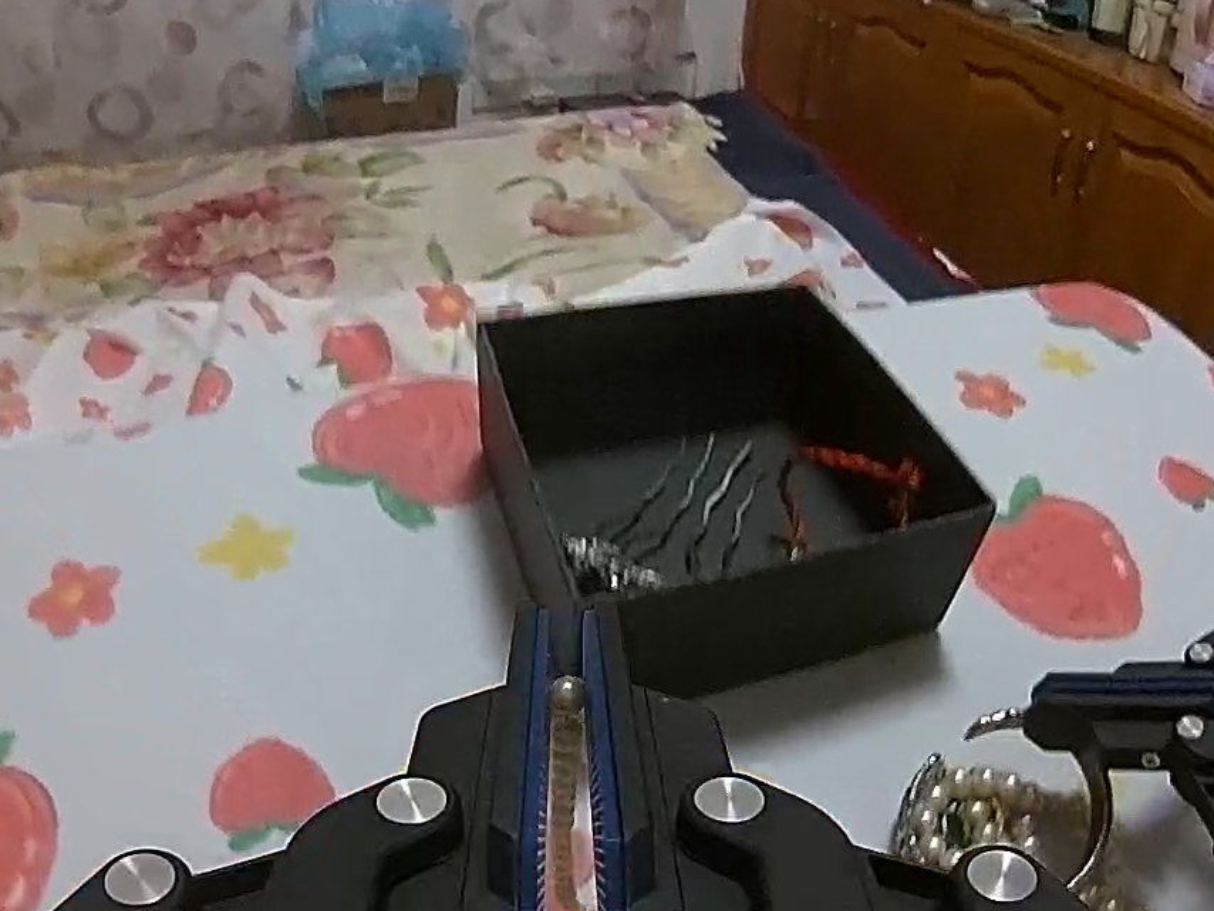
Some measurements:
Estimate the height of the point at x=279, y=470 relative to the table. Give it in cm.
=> 0.0 cm
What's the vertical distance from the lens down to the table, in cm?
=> 21.7 cm
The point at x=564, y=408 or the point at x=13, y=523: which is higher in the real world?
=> the point at x=564, y=408
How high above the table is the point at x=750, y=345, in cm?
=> 3.7 cm
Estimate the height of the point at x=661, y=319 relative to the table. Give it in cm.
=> 5.0 cm
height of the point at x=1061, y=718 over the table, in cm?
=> 3.9 cm
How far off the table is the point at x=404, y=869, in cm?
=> 13.8 cm
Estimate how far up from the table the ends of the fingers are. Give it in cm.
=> 10.9 cm
